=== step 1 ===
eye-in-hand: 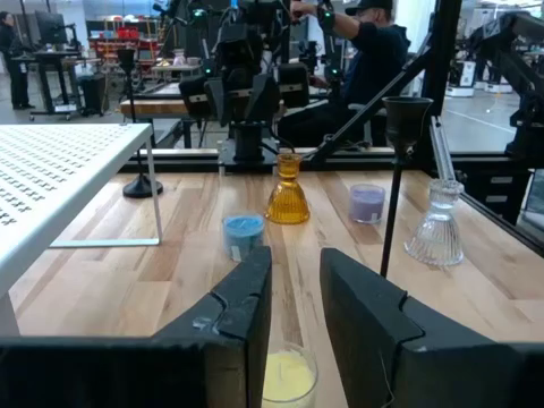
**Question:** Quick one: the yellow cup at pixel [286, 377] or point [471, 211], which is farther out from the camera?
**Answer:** Point [471, 211]

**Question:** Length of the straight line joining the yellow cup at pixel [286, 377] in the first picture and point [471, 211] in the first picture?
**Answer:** ~45.3 cm

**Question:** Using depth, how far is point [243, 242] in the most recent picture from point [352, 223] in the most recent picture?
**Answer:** ~18.4 cm

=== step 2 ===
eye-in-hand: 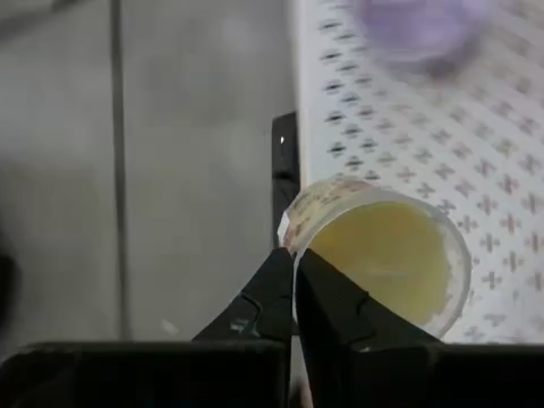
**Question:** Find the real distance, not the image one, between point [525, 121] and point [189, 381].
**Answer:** ~17.2 cm

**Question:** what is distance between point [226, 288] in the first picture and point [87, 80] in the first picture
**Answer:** ~359.0 cm

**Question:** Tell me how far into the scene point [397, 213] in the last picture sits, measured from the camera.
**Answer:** ~11.7 cm

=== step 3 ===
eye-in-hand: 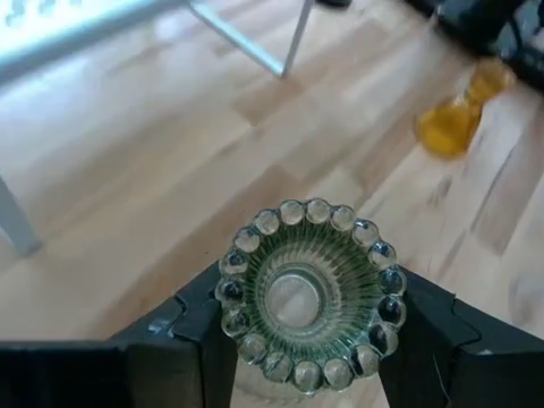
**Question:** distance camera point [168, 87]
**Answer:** ~37.9 cm

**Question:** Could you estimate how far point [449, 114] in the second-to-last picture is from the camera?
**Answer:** ~16.8 cm

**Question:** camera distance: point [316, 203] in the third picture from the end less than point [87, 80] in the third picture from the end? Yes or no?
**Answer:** Yes

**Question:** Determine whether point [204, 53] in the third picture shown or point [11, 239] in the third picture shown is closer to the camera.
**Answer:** Point [11, 239] in the third picture shown

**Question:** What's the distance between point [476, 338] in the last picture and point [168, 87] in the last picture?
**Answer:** ~37.8 cm

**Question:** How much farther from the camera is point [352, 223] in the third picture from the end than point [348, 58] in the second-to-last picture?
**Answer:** 34.0 cm

